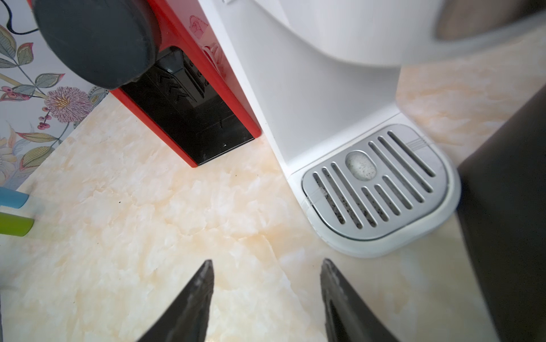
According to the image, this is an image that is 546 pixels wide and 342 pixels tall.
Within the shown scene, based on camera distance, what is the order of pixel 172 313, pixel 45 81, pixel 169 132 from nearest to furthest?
pixel 172 313 < pixel 169 132 < pixel 45 81

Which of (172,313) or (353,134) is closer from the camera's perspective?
(172,313)

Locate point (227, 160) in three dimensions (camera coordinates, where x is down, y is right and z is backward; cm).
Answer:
(-0.4, -5.2, -24.9)

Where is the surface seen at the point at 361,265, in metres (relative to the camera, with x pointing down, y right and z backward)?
(0.075, 0.075, -0.151)

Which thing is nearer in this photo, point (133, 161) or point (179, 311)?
point (179, 311)

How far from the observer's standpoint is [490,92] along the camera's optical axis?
0.17 meters

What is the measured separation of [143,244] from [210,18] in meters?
0.25

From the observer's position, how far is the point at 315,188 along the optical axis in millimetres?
167

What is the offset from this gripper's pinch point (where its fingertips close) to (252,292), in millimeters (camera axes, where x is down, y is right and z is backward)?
(56, -14, -74)

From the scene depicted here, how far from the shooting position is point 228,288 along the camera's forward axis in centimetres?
17.7

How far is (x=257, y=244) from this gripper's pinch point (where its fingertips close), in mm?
95

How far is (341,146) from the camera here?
176 millimetres

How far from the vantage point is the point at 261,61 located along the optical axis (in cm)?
10.7

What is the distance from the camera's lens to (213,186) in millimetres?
239

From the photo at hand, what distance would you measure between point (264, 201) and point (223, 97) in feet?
0.35

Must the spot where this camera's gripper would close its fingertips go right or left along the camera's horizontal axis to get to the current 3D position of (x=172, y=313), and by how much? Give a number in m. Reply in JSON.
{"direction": "left", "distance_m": 0.036}

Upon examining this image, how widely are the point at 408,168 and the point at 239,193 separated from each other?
162 mm

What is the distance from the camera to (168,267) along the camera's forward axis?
0.21 meters

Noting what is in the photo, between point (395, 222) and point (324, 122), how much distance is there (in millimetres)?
87

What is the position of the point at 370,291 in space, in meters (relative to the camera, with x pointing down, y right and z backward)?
(0.089, 0.078, -0.142)

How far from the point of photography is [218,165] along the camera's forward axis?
0.824 feet

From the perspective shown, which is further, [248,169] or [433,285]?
[248,169]

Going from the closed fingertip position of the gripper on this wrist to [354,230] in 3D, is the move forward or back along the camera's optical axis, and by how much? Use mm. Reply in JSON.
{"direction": "forward", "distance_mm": 47}

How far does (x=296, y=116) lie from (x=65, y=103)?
654 mm

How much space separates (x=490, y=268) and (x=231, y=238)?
0.19m

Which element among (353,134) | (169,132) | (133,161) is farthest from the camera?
(133,161)

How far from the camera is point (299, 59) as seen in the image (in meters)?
0.11
